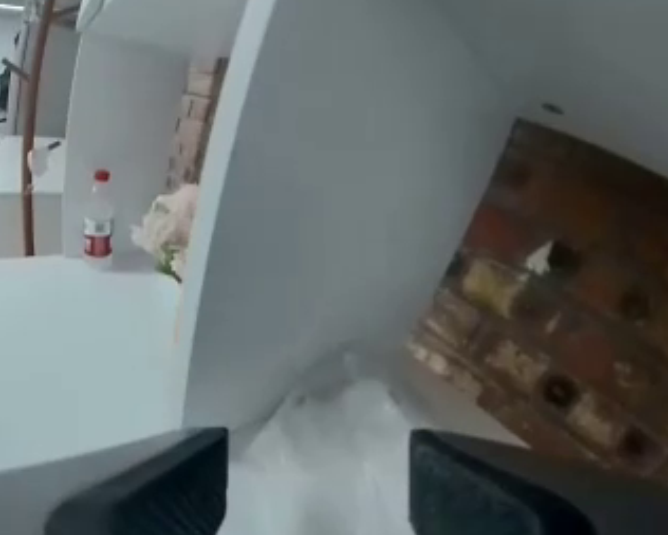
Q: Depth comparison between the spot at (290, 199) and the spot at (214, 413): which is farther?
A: the spot at (214, 413)
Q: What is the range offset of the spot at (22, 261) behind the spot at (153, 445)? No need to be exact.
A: 476mm
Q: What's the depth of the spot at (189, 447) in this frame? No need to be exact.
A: 74mm
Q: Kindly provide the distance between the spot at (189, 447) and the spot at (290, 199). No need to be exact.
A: 85mm
